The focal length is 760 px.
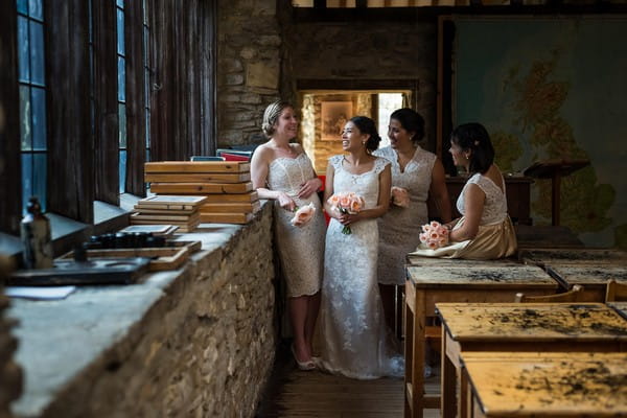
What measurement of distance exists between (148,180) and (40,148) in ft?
3.65

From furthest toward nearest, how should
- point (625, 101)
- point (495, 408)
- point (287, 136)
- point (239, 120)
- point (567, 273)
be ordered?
point (625, 101)
point (239, 120)
point (287, 136)
point (567, 273)
point (495, 408)

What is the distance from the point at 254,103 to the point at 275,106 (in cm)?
158

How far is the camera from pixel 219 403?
334 centimetres

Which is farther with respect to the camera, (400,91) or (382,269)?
(400,91)

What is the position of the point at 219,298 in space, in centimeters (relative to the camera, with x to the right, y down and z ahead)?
(-41, 39, 335)

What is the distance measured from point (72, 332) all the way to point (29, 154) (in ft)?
4.74

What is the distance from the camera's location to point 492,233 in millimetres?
4906

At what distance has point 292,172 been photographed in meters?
5.64

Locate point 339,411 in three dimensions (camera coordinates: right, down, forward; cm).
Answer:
(16, 130, 490)

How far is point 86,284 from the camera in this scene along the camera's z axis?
2.35 m

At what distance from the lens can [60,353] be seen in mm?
1618

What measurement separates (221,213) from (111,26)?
1145 millimetres

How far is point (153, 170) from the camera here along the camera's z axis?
4211mm

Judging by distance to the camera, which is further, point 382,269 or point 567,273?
point 382,269

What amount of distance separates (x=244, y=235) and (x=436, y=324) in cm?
196

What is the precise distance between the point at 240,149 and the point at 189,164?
2695 millimetres

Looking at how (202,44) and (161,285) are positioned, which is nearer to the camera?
(161,285)

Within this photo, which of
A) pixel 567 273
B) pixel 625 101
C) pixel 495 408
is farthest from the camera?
pixel 625 101

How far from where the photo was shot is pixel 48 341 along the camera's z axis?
1.72m

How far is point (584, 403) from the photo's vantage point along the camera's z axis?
1.99 metres

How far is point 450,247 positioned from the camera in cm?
492

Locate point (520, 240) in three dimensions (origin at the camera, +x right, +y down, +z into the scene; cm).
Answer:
(170, 26, 626)
